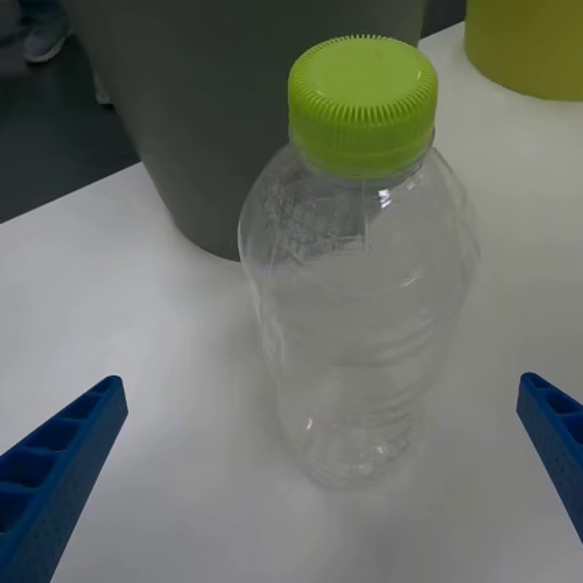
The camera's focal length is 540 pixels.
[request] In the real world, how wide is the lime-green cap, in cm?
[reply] 2.8
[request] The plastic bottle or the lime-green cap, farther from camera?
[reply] plastic bottle
